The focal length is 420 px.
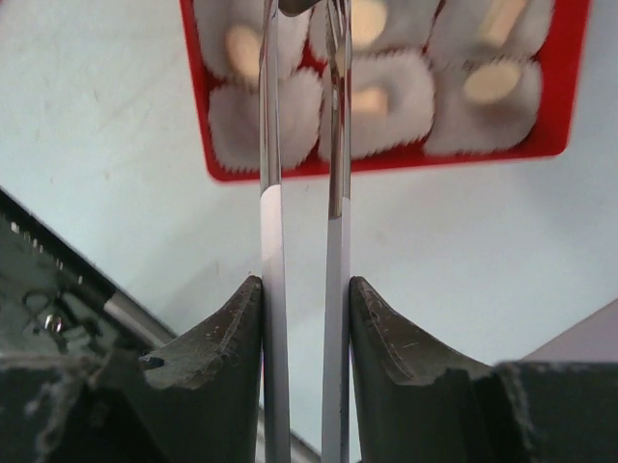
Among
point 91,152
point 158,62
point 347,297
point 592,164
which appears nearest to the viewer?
point 347,297

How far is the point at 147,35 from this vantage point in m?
0.30

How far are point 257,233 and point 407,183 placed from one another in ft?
0.45

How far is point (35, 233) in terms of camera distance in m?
0.35

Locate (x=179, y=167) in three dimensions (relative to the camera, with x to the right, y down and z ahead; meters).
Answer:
(-0.106, -0.052, 0.339)

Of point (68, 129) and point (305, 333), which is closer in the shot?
point (68, 129)

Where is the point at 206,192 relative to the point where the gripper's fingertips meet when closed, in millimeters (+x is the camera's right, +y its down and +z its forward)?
(-85, -51, 199)

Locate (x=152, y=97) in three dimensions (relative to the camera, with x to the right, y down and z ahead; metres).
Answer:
(-0.120, -0.102, 0.317)

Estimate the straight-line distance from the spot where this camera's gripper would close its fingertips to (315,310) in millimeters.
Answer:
254

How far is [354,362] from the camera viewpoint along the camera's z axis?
0.341 ft

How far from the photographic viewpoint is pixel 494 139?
1.059 ft

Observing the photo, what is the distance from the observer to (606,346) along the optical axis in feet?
1.41

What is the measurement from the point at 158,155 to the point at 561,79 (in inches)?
11.93

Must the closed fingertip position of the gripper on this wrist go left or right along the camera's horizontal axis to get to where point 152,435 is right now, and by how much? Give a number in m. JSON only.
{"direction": "left", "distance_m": 0.016}

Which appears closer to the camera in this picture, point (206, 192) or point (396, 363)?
point (396, 363)

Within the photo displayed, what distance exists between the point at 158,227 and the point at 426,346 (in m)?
0.32

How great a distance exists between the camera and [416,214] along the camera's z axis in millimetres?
364

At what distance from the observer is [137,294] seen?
0.38m

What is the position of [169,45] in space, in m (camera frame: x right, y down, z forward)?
(-0.102, -0.136, 0.303)

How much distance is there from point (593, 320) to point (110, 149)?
1.585ft

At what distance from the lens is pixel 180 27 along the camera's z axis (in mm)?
299

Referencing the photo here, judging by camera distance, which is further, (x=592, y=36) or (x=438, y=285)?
(x=438, y=285)

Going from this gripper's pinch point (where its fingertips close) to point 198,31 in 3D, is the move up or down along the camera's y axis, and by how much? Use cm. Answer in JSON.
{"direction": "up", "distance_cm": 15.6}

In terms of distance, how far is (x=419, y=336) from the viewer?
8.9 cm

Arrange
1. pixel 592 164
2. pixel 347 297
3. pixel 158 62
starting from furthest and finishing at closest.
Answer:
pixel 592 164
pixel 158 62
pixel 347 297

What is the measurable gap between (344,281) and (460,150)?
232 millimetres

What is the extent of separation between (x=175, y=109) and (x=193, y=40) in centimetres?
6.0
